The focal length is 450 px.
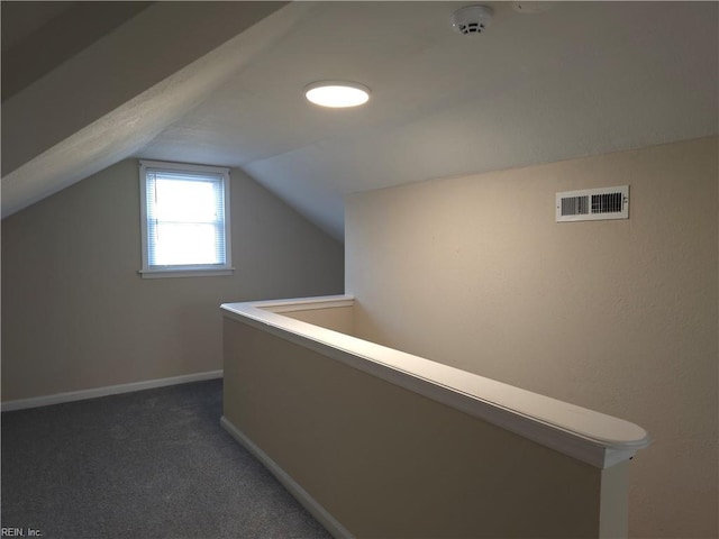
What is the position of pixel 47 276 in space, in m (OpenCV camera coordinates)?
(-2.59, 0.06, 3.71)

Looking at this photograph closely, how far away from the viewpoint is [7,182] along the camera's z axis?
160cm

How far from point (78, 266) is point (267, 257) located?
5.71 feet

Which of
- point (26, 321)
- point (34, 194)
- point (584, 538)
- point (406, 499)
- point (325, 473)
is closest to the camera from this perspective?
point (584, 538)

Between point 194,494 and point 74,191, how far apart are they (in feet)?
9.08

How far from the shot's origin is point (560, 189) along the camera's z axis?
7.92 ft

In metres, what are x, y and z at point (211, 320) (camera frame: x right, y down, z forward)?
(-1.50, 0.52, 4.54)

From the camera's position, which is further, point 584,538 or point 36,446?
point 36,446

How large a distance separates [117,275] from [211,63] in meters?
3.06

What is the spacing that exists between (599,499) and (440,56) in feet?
5.29

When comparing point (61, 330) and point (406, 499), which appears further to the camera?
point (61, 330)

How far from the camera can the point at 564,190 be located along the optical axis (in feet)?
7.86

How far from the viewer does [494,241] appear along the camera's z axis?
2.79 meters

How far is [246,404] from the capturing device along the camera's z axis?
9.73 feet

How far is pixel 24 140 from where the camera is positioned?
4.10 feet

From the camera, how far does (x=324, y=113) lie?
2.63 m

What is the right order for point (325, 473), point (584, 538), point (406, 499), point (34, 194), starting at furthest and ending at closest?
point (34, 194)
point (325, 473)
point (406, 499)
point (584, 538)

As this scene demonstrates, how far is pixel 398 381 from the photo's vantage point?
5.39ft

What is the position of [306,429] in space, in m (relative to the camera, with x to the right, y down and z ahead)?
(-0.27, 0.82, 2.29)

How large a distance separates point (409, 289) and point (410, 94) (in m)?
1.59

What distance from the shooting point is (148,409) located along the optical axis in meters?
3.67

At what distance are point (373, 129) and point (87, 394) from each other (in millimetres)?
3333

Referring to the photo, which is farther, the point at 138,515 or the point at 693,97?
the point at 138,515
